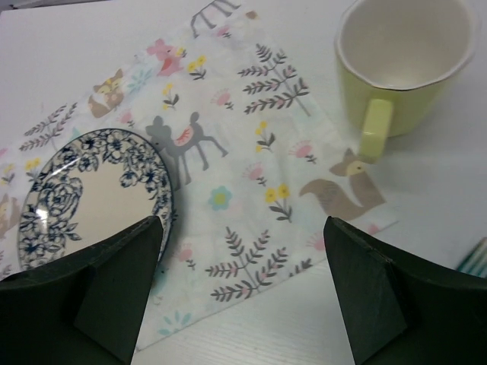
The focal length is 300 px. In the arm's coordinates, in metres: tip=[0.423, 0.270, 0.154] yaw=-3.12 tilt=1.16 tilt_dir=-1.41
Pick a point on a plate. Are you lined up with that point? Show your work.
Plate: pixel (84, 191)
Spot straight below the gripper: (291, 245)
Gap right in the image ≈ -0.250 m
Gap up in the image ≈ 0.071 m
Image right, in the arm's axes = (cos(yaw), sin(yaw)) = (cos(-3.12), sin(-3.12)) = (-1.000, -0.022)
Image up, in the arm's axes = (-sin(yaw), cos(yaw)) = (0.022, -1.000)
Move = gap right × image right + gap up × image up = -0.250 × (-1.000, -0.022) + 0.071 × (0.022, -1.000) = (0.252, -0.065) m
New position = tip + move = (0.423, 0.270) + (0.252, -0.065) = (0.675, 0.205) m
Length of the move = √(0.252² + (-0.065)²) = 0.260 m
Lined up (within 0.02 m)? 0.260 ≥ 0.02, so no
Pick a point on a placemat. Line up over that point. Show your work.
Placemat: pixel (251, 152)
Spot straight below the gripper: (291, 245)
Gap right in the image ≈ -0.038 m
Gap up in the image ≈ 0.098 m
Image right, in the arm's axes = (cos(yaw), sin(yaw)) = (cos(-3.12), sin(-3.12)) = (-1.000, -0.022)
Image up, in the arm's axes = (-sin(yaw), cos(yaw)) = (0.022, -1.000)
Move = gap right × image right + gap up × image up = -0.038 × (-1.000, -0.022) + 0.098 × (0.022, -1.000) = (0.040, -0.097) m
New position = tip + move = (0.423, 0.270) + (0.040, -0.097) = (0.463, 0.173) m
Length of the move = √(0.040² + (-0.097)²) = 0.105 m
Lined up to begin with (within 0.02 m)? 0.105 ≥ 0.02, so no
